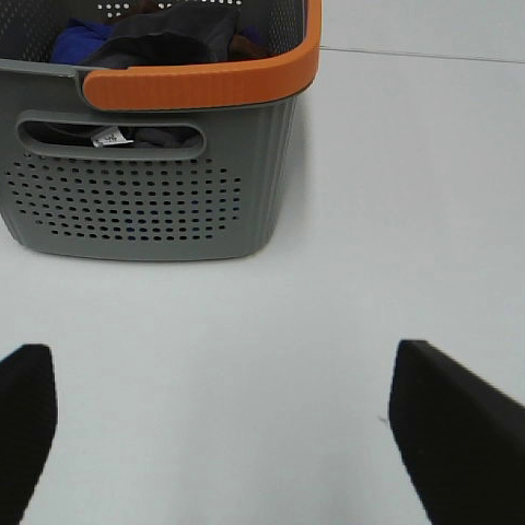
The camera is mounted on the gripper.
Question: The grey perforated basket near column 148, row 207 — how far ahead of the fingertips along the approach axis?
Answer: 28.2 centimetres.

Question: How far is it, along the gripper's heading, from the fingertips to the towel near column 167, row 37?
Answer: 40.5 centimetres.

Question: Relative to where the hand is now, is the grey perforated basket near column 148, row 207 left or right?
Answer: Left.

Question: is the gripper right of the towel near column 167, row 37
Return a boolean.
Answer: True

